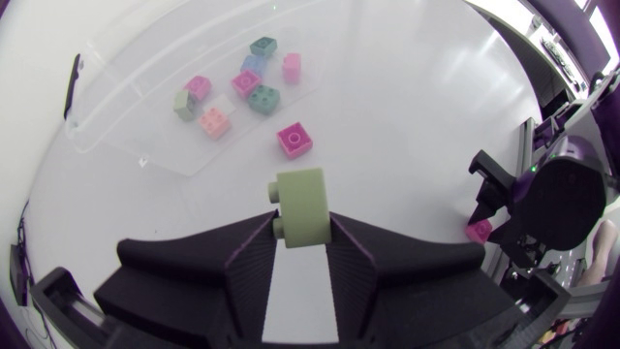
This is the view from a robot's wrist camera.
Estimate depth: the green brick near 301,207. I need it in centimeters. 9.0
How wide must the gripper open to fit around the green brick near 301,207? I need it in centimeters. 2.0
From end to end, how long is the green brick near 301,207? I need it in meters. 0.033
